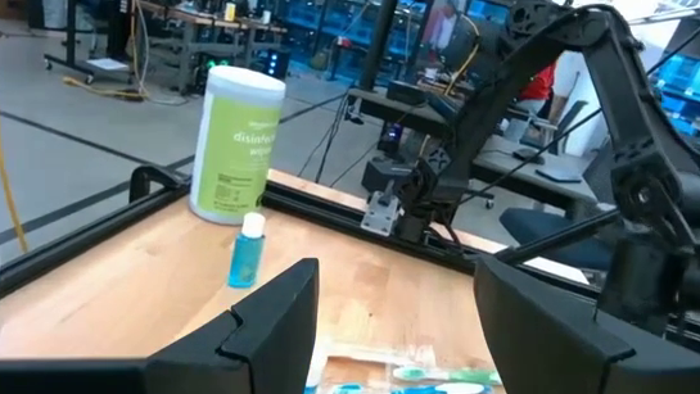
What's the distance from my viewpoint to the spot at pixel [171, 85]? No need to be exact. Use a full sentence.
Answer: The spot at pixel [171, 85] is at a depth of 179 in.
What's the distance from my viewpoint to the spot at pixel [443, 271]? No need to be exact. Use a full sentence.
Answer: The spot at pixel [443, 271] is at a depth of 26 in.
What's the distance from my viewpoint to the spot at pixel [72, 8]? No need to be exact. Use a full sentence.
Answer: The spot at pixel [72, 8] is at a depth of 149 in.
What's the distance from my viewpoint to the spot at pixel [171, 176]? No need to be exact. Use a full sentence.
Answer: The spot at pixel [171, 176] is at a depth of 25 in.
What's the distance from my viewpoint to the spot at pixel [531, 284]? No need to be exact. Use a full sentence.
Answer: The spot at pixel [531, 284] is at a depth of 3 in.
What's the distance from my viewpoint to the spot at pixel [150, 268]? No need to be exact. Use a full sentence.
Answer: The spot at pixel [150, 268] is at a depth of 19 in.
